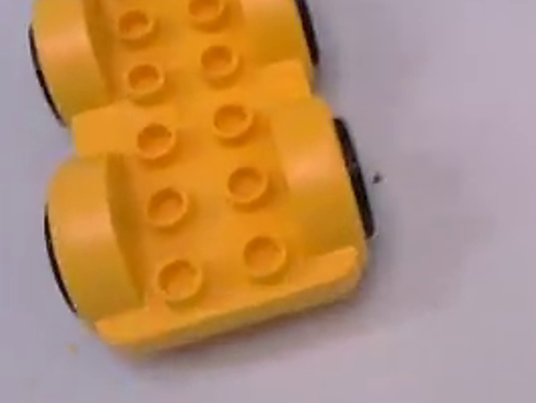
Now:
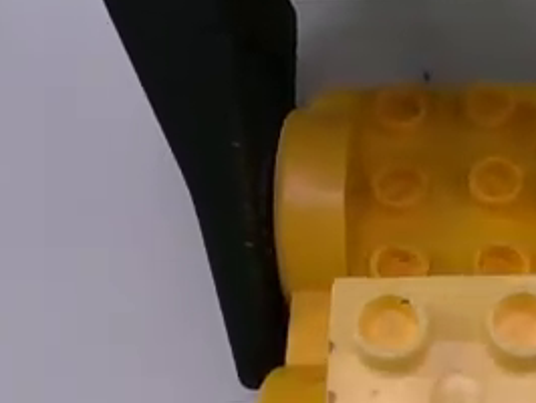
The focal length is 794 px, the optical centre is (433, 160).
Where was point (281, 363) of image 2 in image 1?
moved
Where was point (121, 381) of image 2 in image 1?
out of view
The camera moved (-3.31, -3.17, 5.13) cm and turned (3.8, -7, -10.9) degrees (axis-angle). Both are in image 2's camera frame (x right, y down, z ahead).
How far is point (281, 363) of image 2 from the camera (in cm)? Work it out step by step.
In image 1: it moved, so can't triangulate
Depth ≈ 12.8 cm
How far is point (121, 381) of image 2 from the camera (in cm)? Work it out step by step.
In image 1: out of view, so can't triangulate
Depth ≈ 14.0 cm
